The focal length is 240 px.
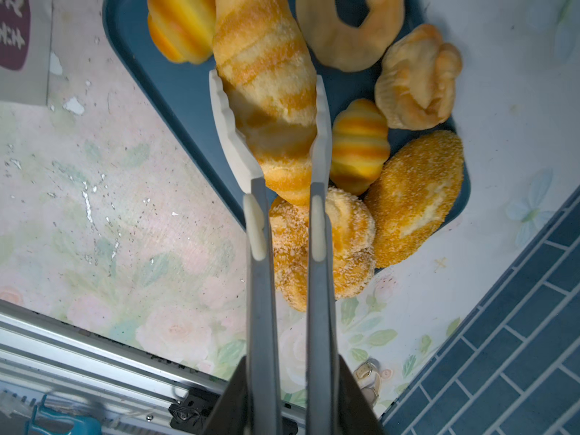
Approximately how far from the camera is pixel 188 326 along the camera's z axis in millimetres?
326

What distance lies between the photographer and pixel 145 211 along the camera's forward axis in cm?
27.6

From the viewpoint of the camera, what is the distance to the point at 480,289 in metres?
0.402

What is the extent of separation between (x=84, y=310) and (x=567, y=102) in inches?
25.82

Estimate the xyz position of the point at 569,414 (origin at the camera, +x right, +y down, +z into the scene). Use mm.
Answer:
(374, 247, 317)

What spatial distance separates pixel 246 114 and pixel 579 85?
0.437 meters

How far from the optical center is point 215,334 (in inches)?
13.23

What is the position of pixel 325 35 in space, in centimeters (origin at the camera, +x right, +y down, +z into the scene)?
(3.2, -15.3, 22.7)

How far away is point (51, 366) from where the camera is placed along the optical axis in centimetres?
30.8

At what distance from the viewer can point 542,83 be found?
0.310 metres

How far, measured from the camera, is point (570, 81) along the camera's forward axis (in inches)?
12.32

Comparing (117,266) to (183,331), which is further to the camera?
(183,331)

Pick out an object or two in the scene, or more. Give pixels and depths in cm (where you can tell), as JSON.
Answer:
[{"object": "blue tray", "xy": [168, 86], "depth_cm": 24.4}, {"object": "long striped roll", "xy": [266, 86], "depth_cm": 13.8}, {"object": "small ridged roll", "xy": [357, 147], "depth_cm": 24.3}, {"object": "crumb-coated bun", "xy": [413, 196], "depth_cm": 25.6}, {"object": "ring doughnut", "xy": [348, 37]}]

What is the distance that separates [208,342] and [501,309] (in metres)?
0.511

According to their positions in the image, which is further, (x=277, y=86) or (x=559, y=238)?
(x=559, y=238)

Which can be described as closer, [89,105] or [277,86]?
[277,86]

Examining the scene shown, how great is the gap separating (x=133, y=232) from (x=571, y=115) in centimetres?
56.9

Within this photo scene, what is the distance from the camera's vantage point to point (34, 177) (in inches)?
9.77
